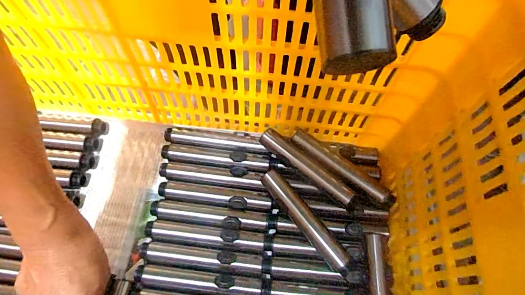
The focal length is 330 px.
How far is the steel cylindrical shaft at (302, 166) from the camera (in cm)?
42.5
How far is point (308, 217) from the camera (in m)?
0.387
